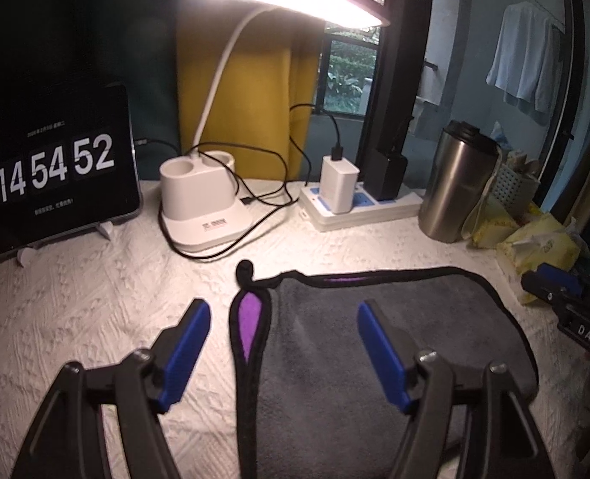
**How much farther from the viewer is the spot at pixel (486, 303) than the spot at pixel (313, 419)?
A. 170 mm
B. 95 mm
C. 53 mm
D. 303 mm**
B. 95 mm

**Measure the straight-line distance from the white-quilted table at pixel (71, 325) to the spot at pixel (166, 388).
A. 22 mm
B. 46 mm
C. 200 mm
D. 96 mm**
C. 200 mm

**Does the spot at pixel (166, 388) sit beyond the 100 mm mark from the camera?
A. No
B. Yes**
A. No

**From where this photo was taken, how far away is the white-quilted table at pixel (71, 325)?
A. 167 mm
B. 108 mm
C. 257 mm**
A. 167 mm

**Say the depth of the spot at pixel (433, 58).
A. 1606 mm
B. 841 mm**
A. 1606 mm

**From where this photo was taken, how far away is the spot at pixel (393, 179)?
A. 204 mm
B. 336 mm
C. 125 mm
D. 76 mm**
B. 336 mm

**If I drew a straight line from the spot at pixel (476, 228) to the spot at pixel (486, 303), how long would it be?
A. 131 mm
B. 19 mm
C. 36 mm
D. 69 mm**
A. 131 mm

